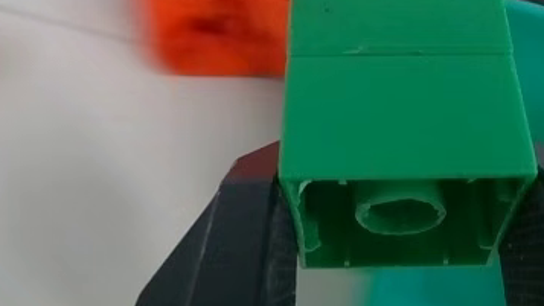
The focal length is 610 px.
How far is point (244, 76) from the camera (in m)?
0.321
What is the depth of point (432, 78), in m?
0.085
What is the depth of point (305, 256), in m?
0.091
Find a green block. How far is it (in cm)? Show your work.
Pixel: (406, 111)
Opposite edges: (284, 114), (524, 114)
Size in pixels = 524 - 284 = 240 px
Real size: about 3.3 cm
Distance from the camera = focal length * real size / size in pixels = 610 * 3.3 / 240 = 8.4 cm
